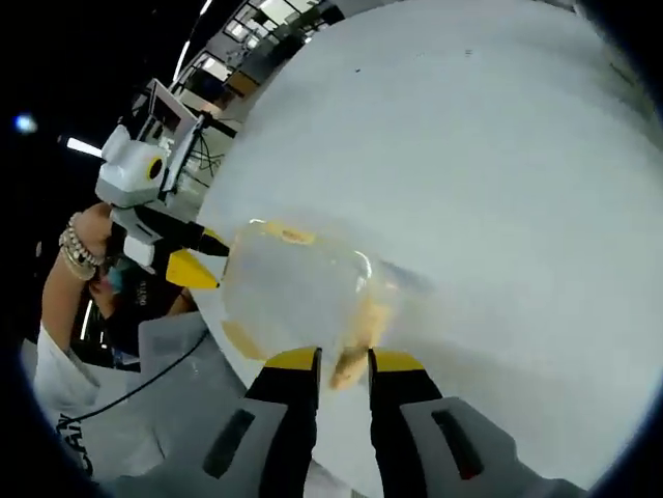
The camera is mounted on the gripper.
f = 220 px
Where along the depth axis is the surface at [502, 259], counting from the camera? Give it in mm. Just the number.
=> 136
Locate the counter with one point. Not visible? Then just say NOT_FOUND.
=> [497, 156]
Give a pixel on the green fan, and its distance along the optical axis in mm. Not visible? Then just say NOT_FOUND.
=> NOT_FOUND
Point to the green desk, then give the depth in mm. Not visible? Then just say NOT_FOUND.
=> NOT_FOUND
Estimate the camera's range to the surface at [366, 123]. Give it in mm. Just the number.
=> 257
